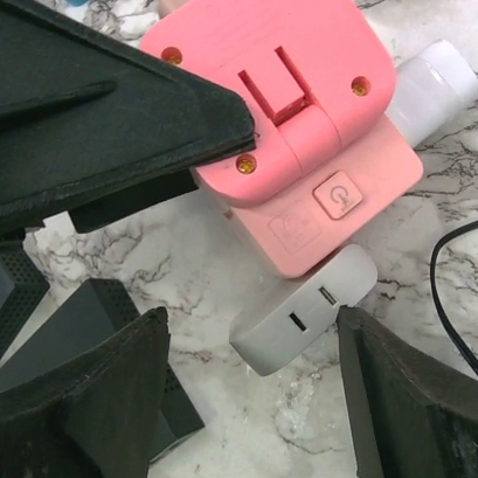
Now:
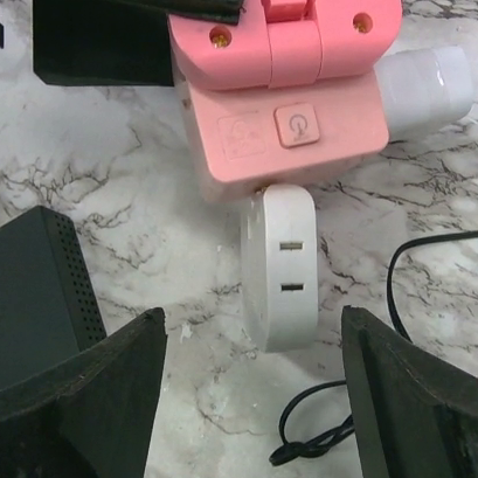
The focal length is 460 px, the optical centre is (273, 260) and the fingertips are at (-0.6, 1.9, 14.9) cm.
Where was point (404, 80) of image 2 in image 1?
[409, 99]
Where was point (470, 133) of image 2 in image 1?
out of view
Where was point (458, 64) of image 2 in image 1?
[452, 60]
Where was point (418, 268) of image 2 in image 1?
[461, 258]
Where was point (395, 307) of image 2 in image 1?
[441, 304]
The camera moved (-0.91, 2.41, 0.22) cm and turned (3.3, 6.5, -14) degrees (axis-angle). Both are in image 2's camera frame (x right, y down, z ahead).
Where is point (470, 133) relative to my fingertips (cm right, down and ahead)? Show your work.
In image 1: out of view, so can't triangulate
Estimated depth: about 20.7 cm
Right of the camera = (x - centre x) * depth / focal length = (470 - 273) * 20.7 / 460 = 8.9 cm
Down from the camera = (y - centre y) * depth / focal length = (133 - 260) * 20.7 / 460 = -5.7 cm
From the fingertips = (right, down, depth) - fingertips = (8.9, -5.7, 20.7) - (-0.6, 1.9, 14.9) = (9.5, -7.6, 5.8) cm
Between the fingers? no
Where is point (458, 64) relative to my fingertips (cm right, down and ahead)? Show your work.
In image 1: (452, 60)
Lens distortion: small
Corrected for the turn = (452, 60) rotated by (-3.3, -6.5, 14) degrees = (429, 138)
Parallax in y = 138 - 64 = 74 px
Pixels from centre = 138 - 260 = -122 px
Depth = (focal length * move down - pixels from centre * move ahead) / parallax = (460 * 2.41 - (-122) * 0.22) / 74 = (1108.6 - (-26.84)) / 74 = 1135.44 / 74 = 15.3 cm
Right of the camera = (x - centre x) * depth / focal length = (458 - 273) * 15.3 / 460 = 6.2 cm
Down from the camera = (y - centre y) * depth / focal length = (64 - 260) * 15.3 / 460 = -6.5 cm
From the fingertips = (right, down, depth) - fingertips = (6.2, -6.5, 15.3) - (-0.6, 1.9, 14.9) = (6.8, -8.4, 0.4) cm
Between the fingers? no
